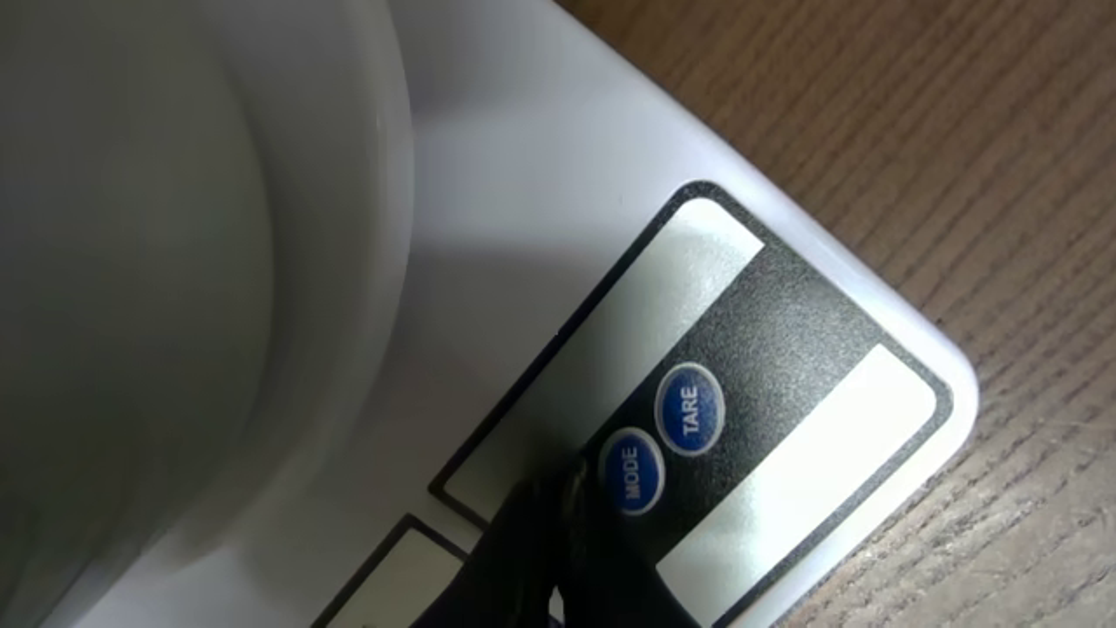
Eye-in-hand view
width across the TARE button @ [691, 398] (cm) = 1.1
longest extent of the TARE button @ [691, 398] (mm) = 15
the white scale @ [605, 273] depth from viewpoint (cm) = 8.7
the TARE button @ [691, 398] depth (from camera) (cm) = 9.0
